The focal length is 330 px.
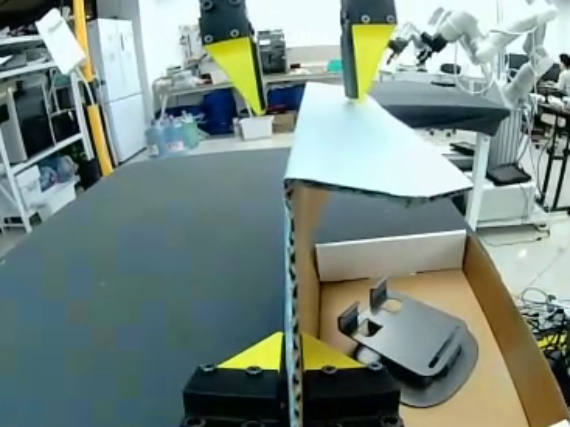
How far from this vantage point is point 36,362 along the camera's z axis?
20.8cm

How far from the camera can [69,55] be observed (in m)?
0.760

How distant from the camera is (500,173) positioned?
1540mm

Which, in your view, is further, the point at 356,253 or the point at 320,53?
the point at 320,53

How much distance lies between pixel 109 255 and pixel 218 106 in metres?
4.281

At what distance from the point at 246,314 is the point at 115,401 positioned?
5.05 inches

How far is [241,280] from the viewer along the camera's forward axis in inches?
11.97

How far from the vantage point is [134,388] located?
0.637ft

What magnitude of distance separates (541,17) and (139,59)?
4.715 metres

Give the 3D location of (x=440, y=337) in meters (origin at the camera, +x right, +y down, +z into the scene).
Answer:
(0.102, 0.082, 0.188)

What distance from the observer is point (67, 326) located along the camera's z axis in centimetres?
25.3

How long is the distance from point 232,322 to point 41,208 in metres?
3.042

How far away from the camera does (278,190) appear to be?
49.1 cm

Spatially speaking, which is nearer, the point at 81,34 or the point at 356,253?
the point at 356,253

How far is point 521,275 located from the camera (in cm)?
129.1

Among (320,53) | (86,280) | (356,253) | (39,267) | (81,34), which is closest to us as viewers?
(356,253)

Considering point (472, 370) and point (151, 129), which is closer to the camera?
point (472, 370)

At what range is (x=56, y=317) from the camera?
0.866ft

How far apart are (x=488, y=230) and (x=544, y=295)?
60.2 centimetres

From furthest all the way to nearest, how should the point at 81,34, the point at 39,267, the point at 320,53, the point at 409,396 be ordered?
the point at 320,53
the point at 81,34
the point at 39,267
the point at 409,396

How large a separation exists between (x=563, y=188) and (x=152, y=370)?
3060mm

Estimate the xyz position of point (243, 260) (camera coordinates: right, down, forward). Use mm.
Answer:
(-43, 48, 335)

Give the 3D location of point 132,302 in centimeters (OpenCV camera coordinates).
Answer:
(-14.7, 8.5, 28.5)
